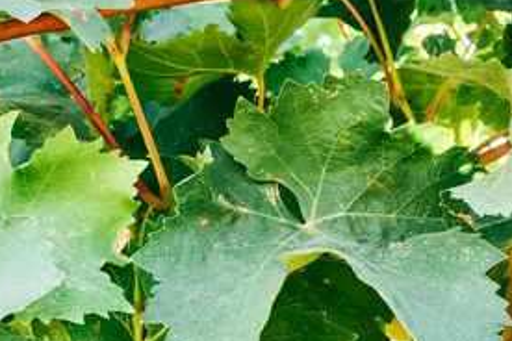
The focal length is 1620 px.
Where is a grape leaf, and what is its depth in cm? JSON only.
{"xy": [336, 217], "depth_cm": 67.8}
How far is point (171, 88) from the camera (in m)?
0.799
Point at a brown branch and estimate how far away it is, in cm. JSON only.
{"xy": [138, 4], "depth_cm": 70.3}
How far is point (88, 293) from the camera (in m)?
0.610
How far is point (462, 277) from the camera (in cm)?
63.6
